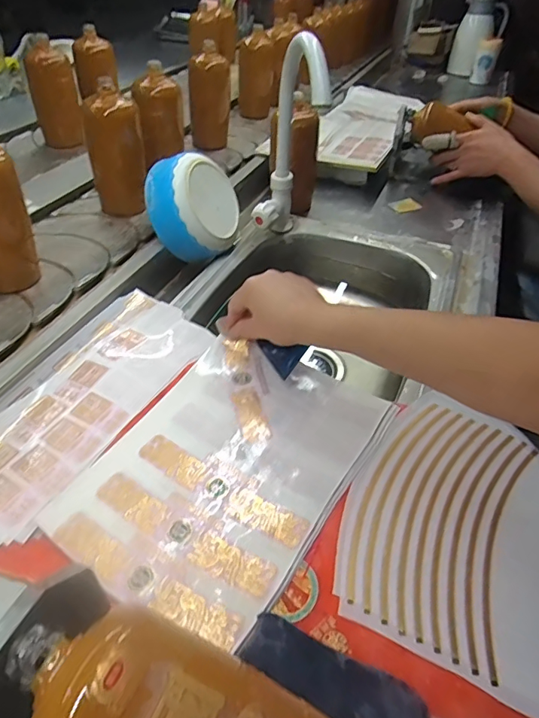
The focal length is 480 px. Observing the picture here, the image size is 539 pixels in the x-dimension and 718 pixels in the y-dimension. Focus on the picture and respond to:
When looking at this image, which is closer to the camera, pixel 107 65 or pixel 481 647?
pixel 481 647

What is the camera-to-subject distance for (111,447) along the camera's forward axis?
47.4 centimetres

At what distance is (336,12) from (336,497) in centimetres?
162.9

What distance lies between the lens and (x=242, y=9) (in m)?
1.879

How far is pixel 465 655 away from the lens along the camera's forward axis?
0.341 metres

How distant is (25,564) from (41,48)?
0.943 metres

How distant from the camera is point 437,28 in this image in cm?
174.8

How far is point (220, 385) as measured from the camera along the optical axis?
0.523 meters

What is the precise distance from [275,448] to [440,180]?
76.8 centimetres

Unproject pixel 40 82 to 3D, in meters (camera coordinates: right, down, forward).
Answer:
(-0.442, -0.533, 0.934)

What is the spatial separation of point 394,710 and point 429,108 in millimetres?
972

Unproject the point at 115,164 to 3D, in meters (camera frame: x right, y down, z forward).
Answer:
(-0.238, -0.301, 0.749)

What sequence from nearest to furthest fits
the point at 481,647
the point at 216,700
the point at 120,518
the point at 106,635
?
the point at 216,700 → the point at 106,635 → the point at 481,647 → the point at 120,518

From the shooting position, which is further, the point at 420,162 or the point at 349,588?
the point at 420,162

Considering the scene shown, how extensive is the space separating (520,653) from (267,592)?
184mm

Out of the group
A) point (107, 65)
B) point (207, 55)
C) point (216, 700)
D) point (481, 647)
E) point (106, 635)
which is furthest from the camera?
point (107, 65)

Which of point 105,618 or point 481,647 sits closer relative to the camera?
point 105,618

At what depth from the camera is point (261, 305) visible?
0.482 metres

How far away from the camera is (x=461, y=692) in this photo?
0.325 meters

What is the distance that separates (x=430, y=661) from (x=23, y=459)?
15.30 inches

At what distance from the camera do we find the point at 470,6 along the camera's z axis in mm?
1714

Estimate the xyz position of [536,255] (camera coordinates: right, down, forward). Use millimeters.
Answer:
(547, -212, 993)

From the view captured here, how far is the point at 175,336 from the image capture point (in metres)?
0.600
